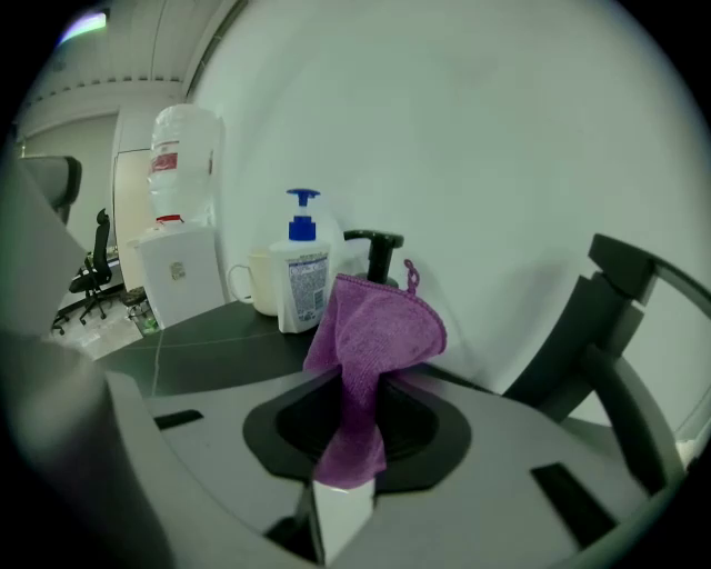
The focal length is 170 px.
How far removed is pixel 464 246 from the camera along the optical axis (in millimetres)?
135

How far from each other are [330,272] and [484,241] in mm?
186

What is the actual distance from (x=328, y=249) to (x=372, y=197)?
3.12 inches

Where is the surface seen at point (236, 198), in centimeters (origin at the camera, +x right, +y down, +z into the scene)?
(-32.4, -23.1, 36.4)

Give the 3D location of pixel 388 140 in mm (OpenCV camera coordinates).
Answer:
(32, -148, 140)

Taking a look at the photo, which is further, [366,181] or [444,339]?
[366,181]

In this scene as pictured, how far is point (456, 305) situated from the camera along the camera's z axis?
6.10 inches

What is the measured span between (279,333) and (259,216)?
0.259 m

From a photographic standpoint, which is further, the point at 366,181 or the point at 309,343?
the point at 309,343

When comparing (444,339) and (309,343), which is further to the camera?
(309,343)

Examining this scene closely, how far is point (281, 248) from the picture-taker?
16.0 centimetres

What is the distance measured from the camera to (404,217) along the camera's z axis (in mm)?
159

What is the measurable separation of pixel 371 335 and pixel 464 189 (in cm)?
14.3

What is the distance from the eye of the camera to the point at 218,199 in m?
0.460

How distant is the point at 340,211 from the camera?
200mm

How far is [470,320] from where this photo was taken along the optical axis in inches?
5.90

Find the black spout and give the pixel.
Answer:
(378, 247)

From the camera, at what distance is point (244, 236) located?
0.377 m
